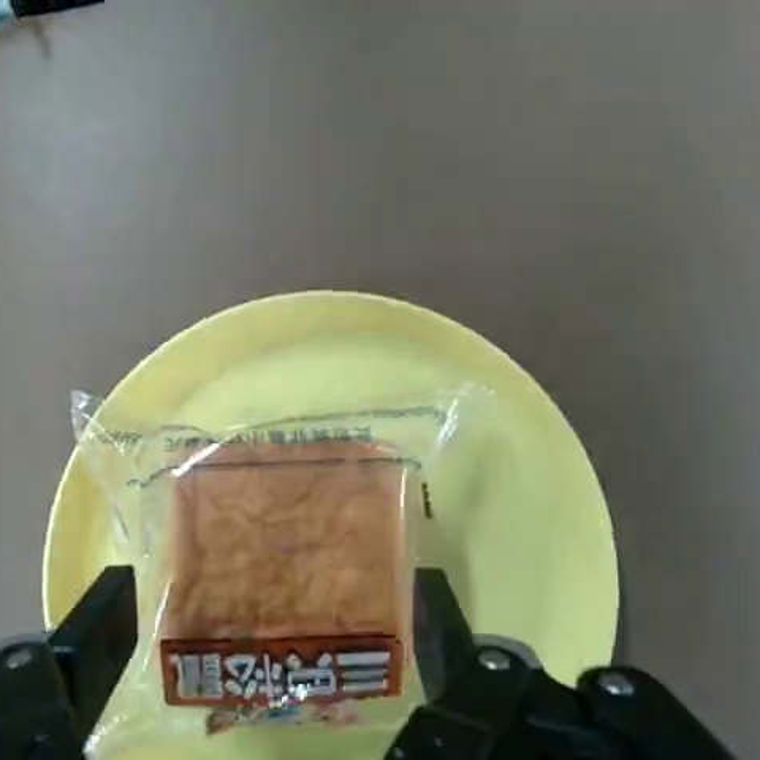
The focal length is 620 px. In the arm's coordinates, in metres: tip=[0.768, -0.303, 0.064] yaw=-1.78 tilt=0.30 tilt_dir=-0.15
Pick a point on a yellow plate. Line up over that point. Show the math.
Yellow plate: pixel (523, 545)
Going straight down, the gripper lands at: (278, 585)
Error right in the image ≈ 0.081 m
Error up in the image ≈ 0.006 m
Image right, in the arm's axes = (cos(yaw), sin(yaw)) = (cos(-1.78), sin(-1.78)) = (-0.208, -0.978)
Image up, in the arm's axes = (-sin(yaw), cos(yaw)) = (0.978, -0.208)
Move = error right * image right + error up * image up = 0.081 * (-0.208, -0.978) + 0.006 * (0.978, -0.208) = (-0.011, -0.080) m
Target = tip + move = (0.768, -0.303) + (-0.011, -0.080) = (0.757, -0.383) m
Distance to move = sqrt((-0.011)^2 + (-0.080)^2) = 0.081 m
Lined up before the move (within 0.02 m)? 0.081 >= 0.02, so no
